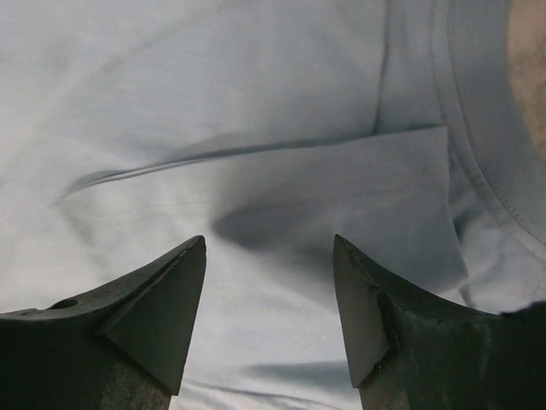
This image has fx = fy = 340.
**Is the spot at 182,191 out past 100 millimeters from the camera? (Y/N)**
Y

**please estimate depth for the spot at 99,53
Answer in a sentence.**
The depth is 151 millimeters.

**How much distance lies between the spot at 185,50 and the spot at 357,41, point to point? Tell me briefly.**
roughly 73 millimeters

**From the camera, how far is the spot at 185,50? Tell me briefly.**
145 millimeters from the camera.

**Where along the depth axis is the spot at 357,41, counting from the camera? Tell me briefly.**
Estimated at 135 millimeters.

